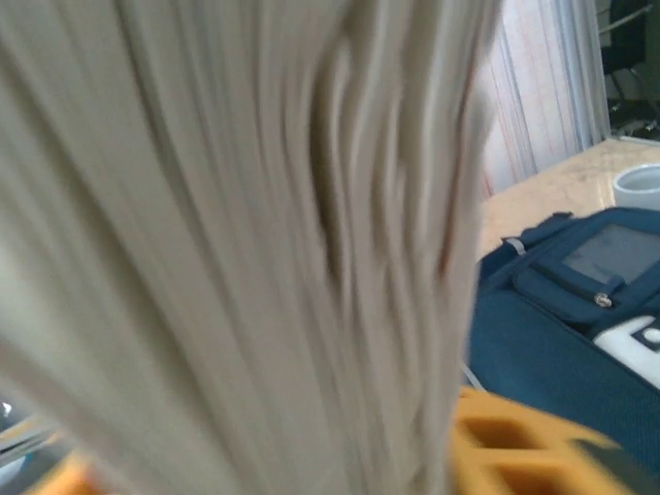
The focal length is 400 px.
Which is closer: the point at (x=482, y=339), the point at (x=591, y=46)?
the point at (x=482, y=339)

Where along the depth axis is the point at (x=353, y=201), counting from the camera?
about 5.2 centimetres

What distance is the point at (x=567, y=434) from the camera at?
about 6.1 centimetres

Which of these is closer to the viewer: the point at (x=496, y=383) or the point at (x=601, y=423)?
the point at (x=601, y=423)

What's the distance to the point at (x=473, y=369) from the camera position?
about 39.4 centimetres

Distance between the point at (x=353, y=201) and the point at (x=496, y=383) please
about 37.2 centimetres

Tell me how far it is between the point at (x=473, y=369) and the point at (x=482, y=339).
about 4.1 centimetres

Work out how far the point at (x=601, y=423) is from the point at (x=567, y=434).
about 30.7 centimetres

